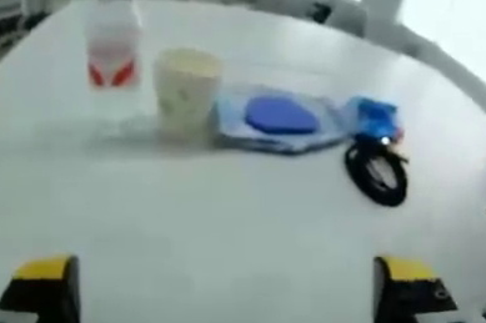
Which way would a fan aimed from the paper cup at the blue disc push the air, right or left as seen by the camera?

right

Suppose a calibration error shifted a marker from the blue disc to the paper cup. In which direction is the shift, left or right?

left

